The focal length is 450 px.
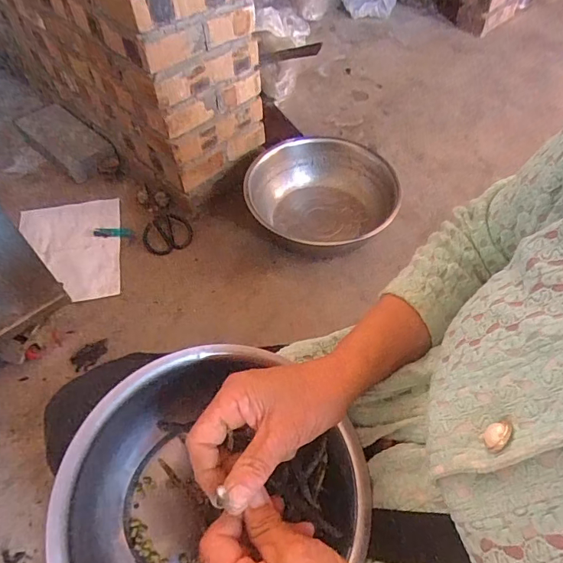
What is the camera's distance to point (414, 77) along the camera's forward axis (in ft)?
4.549

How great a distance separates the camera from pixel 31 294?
0.745 metres

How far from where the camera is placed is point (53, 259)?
3.217 feet

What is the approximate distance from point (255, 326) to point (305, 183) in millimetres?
385

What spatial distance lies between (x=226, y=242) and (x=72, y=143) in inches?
18.41

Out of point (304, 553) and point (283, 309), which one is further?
point (283, 309)

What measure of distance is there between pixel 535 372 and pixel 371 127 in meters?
1.144

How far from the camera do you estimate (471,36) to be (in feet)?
4.984

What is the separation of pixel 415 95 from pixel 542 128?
0.377m

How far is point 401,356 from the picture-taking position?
334 millimetres

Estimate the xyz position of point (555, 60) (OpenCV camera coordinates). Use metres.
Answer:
(0.896, -0.721, 1.389)

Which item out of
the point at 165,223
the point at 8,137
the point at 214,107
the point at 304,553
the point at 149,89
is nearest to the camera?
the point at 304,553

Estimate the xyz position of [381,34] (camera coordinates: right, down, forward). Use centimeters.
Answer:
(36.5, -88.4, 160.3)

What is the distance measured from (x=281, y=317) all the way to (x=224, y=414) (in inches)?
23.79

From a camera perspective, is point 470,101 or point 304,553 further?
point 470,101

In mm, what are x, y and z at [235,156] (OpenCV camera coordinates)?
(-97, -277, 1028)

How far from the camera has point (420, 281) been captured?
0.354 metres

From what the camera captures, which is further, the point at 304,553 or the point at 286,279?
the point at 286,279

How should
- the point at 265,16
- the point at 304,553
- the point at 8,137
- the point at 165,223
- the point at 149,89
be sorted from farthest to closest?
1. the point at 265,16
2. the point at 8,137
3. the point at 165,223
4. the point at 149,89
5. the point at 304,553

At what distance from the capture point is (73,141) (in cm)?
114.6

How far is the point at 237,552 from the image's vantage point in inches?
9.91

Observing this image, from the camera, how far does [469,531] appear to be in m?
0.221

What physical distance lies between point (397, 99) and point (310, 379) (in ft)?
4.073
